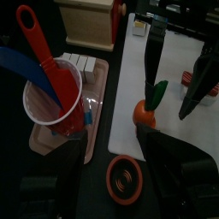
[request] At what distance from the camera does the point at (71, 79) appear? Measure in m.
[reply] 0.251 m.
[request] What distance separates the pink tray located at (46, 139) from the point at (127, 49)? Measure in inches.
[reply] 11.2 in.
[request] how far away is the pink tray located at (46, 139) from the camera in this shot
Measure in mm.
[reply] 307 mm.
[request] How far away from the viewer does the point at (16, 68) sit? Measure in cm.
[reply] 19.8 cm.
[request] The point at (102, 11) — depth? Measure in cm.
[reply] 31.9 cm.
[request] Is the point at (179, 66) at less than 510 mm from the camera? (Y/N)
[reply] Y.
